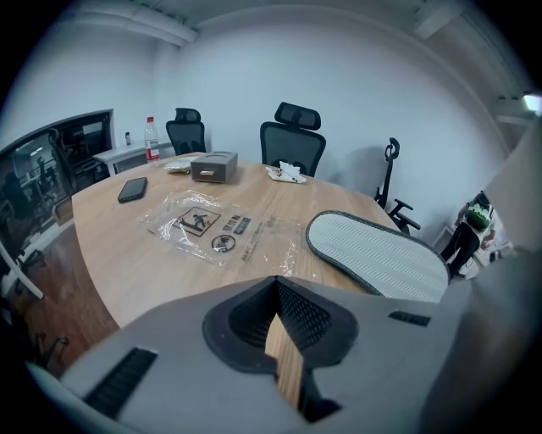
1. How far does the camera sit from the surface at 314,123? Give it in m. Digits only.
0.838
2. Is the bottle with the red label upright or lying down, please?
It's upright.
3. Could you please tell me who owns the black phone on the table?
Sorry, the photo can't show that.
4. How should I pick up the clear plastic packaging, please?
Pinch an edge and lift gently.
